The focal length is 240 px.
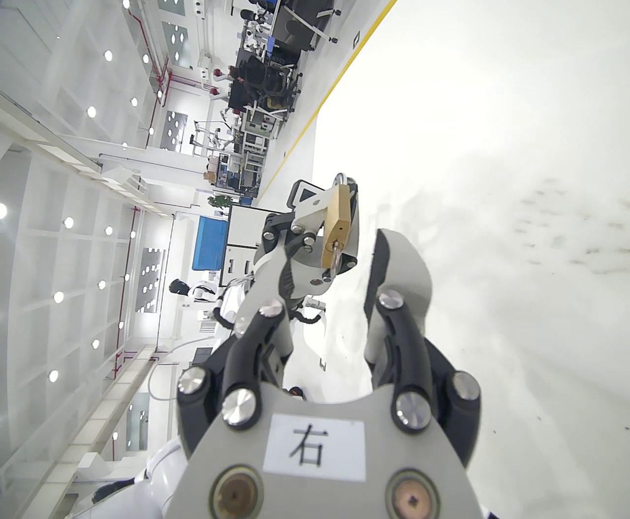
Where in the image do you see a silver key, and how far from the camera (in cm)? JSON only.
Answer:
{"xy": [334, 262], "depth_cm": 16.1}

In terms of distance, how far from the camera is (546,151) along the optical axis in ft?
0.501

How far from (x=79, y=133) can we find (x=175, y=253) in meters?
2.756

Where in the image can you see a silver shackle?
(339, 178)

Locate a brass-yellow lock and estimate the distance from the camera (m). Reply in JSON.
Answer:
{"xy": [337, 231], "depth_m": 0.143}

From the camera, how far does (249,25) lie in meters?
3.411

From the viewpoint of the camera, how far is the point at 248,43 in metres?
3.881

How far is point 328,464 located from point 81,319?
5587 mm

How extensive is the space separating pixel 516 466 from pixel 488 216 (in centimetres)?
18.6

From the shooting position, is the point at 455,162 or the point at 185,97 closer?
the point at 455,162

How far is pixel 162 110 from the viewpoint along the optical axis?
5064mm

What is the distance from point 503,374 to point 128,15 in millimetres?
6256

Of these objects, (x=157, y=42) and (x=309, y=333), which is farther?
(x=157, y=42)

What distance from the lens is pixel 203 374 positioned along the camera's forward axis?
69mm

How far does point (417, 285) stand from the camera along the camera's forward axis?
9.3 centimetres

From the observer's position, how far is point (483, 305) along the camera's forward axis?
186 mm

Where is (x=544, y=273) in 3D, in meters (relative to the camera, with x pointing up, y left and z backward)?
(-0.018, -0.148, -0.149)

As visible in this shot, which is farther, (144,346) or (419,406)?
(144,346)

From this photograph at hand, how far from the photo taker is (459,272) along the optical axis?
0.686 ft

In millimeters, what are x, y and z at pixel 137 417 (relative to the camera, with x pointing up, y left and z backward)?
(-3295, 3527, -4143)
